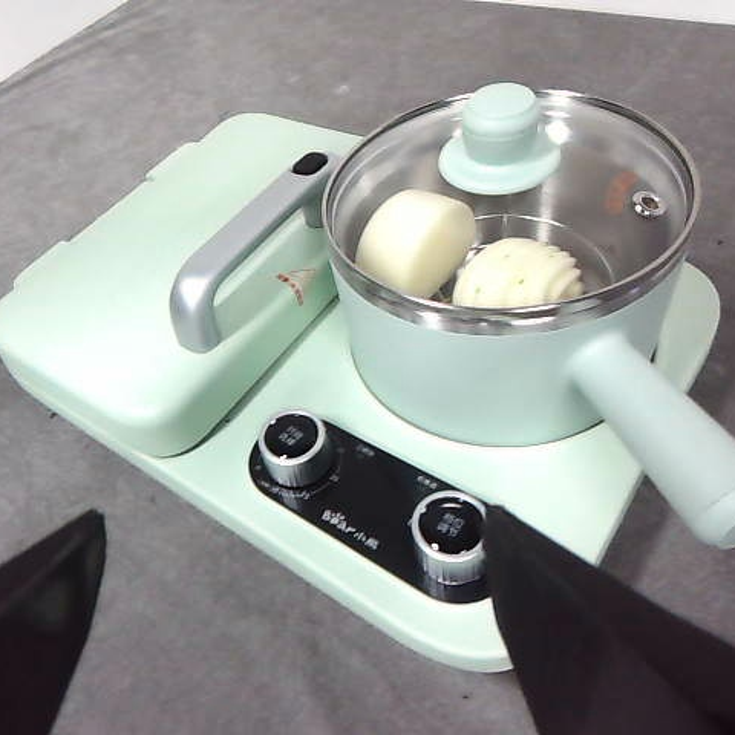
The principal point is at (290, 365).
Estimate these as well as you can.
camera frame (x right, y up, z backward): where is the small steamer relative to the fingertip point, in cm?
(8.7, 3.2, -15.6)
